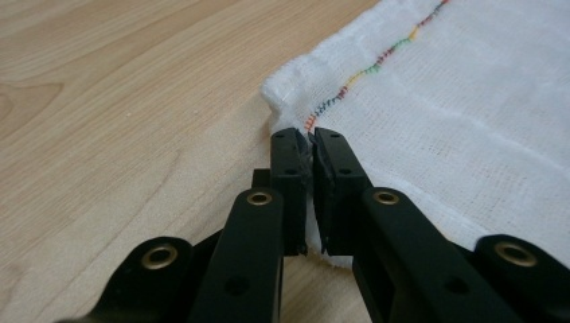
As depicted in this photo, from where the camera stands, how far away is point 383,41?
0.498 ft

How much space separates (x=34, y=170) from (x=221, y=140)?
0.231 ft

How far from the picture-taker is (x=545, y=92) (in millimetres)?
151

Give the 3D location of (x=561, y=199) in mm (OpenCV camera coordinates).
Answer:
(119, 17, 124)

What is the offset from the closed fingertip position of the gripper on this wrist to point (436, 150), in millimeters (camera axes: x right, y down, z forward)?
(51, -11, 5)

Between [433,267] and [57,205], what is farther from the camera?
[57,205]

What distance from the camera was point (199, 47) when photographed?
143 mm

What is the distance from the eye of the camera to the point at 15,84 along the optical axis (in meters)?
0.124

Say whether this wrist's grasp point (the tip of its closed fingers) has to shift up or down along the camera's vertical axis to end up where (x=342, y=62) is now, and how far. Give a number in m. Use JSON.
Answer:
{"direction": "up", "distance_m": 0.051}

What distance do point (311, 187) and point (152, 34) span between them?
0.113 m

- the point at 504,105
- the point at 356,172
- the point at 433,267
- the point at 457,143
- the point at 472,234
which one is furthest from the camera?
the point at 504,105

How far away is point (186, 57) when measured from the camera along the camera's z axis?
0.459 ft

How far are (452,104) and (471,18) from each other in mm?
73

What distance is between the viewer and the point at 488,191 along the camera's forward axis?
11.9 centimetres

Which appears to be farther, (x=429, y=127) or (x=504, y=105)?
(x=504, y=105)

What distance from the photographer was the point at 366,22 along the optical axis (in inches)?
6.04

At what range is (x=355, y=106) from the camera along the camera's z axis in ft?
0.408

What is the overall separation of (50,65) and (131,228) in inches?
3.48

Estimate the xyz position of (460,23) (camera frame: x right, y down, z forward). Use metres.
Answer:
(0.104, -0.081, 0.169)

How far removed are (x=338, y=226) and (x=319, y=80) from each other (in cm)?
6.3

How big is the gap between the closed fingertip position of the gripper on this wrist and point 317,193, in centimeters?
1.9

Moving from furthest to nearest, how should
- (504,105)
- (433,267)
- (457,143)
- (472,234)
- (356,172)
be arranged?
(504,105), (457,143), (472,234), (356,172), (433,267)

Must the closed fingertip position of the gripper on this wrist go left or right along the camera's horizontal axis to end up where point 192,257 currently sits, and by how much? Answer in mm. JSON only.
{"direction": "left", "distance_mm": 30}

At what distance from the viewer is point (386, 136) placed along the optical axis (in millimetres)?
119

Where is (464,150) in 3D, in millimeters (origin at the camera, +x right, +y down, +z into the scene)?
(74, -4, 119)

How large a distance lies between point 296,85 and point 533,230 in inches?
4.32

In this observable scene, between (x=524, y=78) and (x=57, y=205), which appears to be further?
(x=524, y=78)
